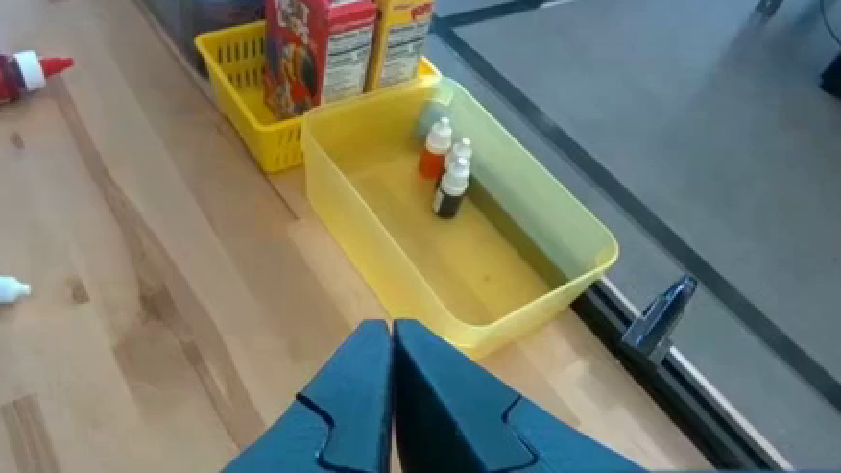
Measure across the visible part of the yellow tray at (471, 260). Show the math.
Real size ≈ 14.0 cm
Edges: (367, 283), (514, 137)
Apparent size = √((514 − 367)² + (283 − 137)²) = 207 px
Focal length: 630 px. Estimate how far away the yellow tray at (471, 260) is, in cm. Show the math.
Depth = focal length × real size ÷ apparent size = 630 × 14.0 ÷ 207 = 42.6 cm
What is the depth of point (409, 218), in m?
0.444
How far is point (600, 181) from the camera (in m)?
1.753
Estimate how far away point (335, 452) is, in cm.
6.2
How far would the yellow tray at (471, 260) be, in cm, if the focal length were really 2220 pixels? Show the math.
Depth = focal length × real size ÷ apparent size = 2220 × 14.0 ÷ 207 = 150.1 cm
